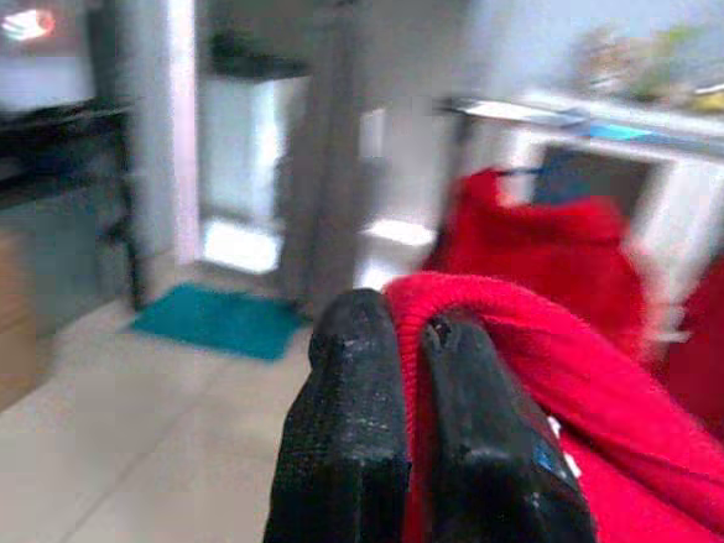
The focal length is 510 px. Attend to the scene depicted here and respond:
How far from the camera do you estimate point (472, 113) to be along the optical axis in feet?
2.019

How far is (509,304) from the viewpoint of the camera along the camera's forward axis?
91mm

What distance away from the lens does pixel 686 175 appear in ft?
3.002

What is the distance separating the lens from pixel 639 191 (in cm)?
97.7

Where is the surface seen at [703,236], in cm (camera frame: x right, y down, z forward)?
(63.9, -6.5, 94.3)

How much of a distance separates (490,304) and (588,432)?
1.38 inches

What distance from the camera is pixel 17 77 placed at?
96.1cm

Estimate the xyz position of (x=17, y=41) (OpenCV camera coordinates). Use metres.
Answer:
(-0.645, -0.432, 0.930)

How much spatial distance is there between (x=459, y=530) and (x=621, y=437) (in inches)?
2.03

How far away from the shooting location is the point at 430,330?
7.9 centimetres

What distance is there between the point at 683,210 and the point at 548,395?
1018mm

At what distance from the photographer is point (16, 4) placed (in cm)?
91.1

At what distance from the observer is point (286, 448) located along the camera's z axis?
0.064 m

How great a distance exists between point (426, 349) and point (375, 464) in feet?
0.078

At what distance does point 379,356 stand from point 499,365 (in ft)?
0.056

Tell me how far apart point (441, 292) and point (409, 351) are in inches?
0.49

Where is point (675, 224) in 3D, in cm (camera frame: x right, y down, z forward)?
(58.9, -8.8, 94.8)

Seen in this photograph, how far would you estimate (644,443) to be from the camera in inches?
3.74
